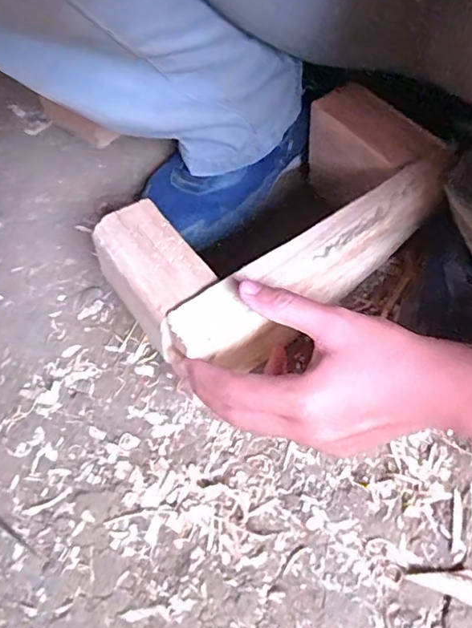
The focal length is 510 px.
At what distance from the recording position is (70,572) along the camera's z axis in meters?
0.380

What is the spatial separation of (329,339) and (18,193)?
0.402 metres

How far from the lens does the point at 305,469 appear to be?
0.404 m

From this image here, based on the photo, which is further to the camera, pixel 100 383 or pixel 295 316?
pixel 100 383

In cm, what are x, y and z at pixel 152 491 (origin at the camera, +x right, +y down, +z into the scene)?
(-6.2, 13.0, 40.1)

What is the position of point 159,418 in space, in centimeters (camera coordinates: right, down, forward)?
(-6.2, 8.2, 42.7)

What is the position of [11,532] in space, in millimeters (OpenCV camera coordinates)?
(-164, 156, 393)

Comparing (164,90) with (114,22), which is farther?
(164,90)

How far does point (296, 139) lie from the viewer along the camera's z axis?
0.473 meters

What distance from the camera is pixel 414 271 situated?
18.23 inches

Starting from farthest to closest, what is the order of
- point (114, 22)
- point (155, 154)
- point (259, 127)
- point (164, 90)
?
point (155, 154) → point (259, 127) → point (164, 90) → point (114, 22)

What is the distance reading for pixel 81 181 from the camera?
54.2 cm

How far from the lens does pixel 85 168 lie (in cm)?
54.8

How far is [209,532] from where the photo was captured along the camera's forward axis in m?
0.386

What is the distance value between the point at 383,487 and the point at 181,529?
151mm

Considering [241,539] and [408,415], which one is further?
[241,539]

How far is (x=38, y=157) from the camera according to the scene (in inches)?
22.19

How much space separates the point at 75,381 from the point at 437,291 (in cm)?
31.0

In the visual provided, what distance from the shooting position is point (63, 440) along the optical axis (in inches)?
16.58

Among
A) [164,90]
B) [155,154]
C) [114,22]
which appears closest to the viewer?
[114,22]

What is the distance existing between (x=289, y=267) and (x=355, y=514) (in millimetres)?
186

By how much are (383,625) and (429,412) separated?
0.154 metres

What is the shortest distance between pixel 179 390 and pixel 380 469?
0.169 meters
